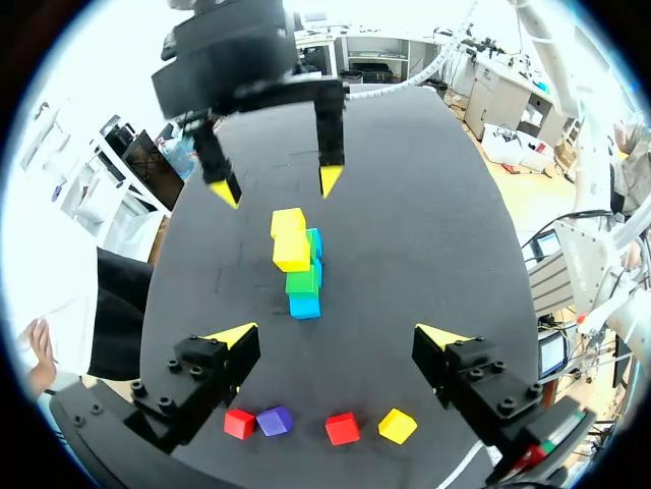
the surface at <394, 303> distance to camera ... 25.6 cm
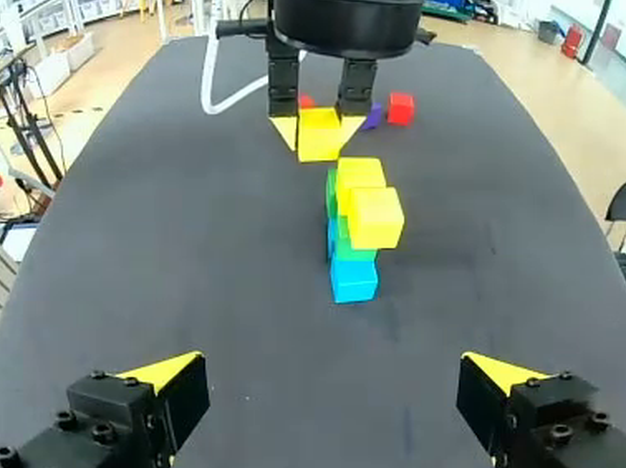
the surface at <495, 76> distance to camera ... 55.3 cm
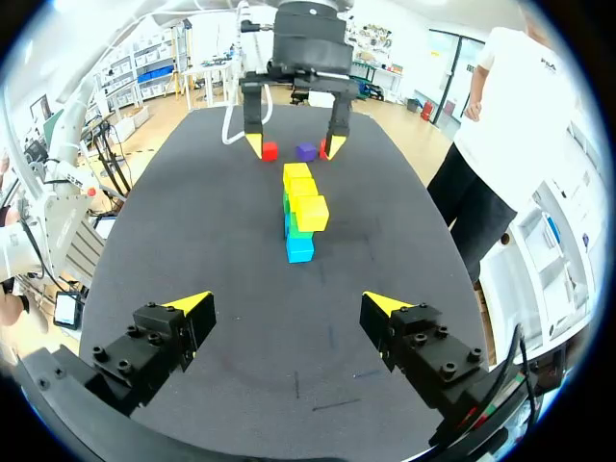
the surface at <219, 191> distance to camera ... 34.9 cm
